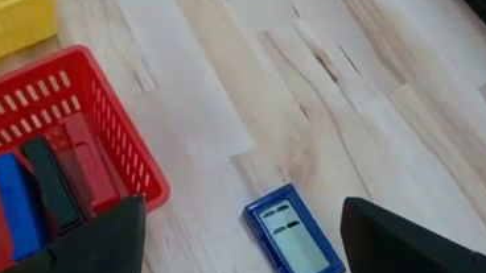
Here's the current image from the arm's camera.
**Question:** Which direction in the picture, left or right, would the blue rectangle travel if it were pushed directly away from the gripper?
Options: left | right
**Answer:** right

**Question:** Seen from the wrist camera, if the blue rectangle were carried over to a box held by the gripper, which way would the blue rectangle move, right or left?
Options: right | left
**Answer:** left

